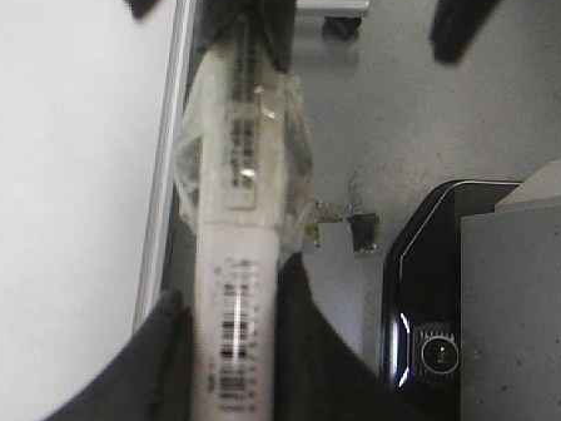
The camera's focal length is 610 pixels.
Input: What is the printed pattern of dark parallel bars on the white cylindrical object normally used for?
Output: It is normally scanned to identify or track an item.
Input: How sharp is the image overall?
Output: The image is rather soft and grainy, with noticeable blur on the dark shapes near its edges.
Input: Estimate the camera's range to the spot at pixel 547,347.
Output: 0.640 meters
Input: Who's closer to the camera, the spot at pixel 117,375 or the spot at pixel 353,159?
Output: The spot at pixel 117,375
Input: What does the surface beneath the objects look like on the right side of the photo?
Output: It is a plain grey surface with some small dark specks on it.
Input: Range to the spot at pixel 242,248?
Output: 0.106 meters
